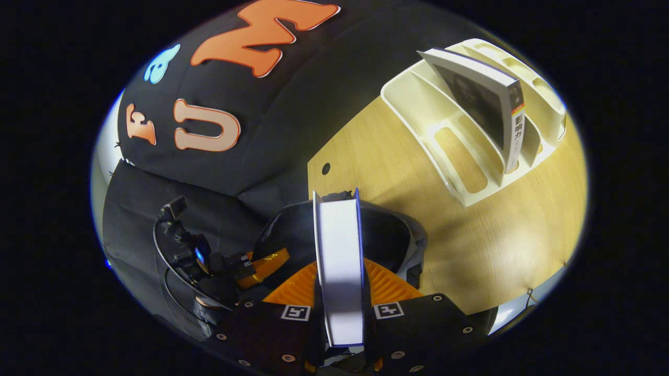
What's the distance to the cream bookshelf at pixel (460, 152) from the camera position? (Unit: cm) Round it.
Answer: 28 centimetres.
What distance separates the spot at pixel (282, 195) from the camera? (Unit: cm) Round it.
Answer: 105 centimetres.
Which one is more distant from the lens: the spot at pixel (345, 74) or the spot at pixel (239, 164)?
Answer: The spot at pixel (239, 164).
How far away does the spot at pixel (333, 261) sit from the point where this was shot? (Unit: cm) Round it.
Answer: 11 centimetres.
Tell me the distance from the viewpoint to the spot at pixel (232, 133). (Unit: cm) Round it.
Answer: 53 centimetres.
